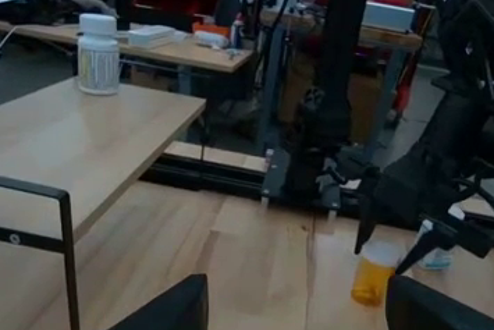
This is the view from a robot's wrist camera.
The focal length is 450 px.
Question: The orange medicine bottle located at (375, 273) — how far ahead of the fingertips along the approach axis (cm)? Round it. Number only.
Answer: 36

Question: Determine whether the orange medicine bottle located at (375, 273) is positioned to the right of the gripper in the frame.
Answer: Yes

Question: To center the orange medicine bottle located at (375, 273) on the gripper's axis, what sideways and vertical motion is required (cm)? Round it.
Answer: right: 11, then down: 17

